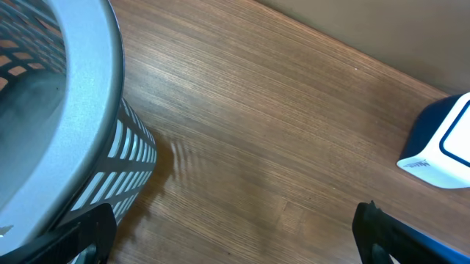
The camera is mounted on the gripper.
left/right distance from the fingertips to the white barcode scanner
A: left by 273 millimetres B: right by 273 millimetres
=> B
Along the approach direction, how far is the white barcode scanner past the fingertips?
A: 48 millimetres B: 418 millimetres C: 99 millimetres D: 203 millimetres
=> D
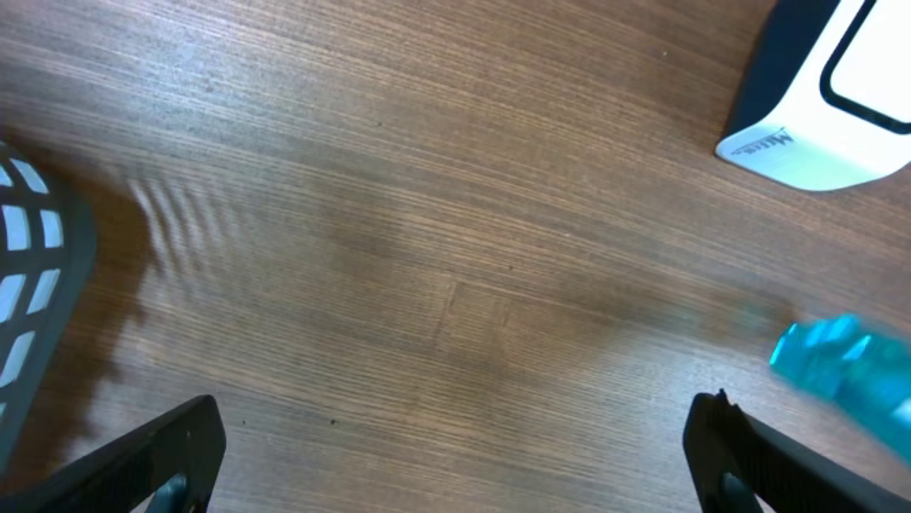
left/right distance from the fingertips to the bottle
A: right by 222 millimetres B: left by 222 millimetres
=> A
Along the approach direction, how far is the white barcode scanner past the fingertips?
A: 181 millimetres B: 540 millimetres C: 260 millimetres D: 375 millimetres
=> A
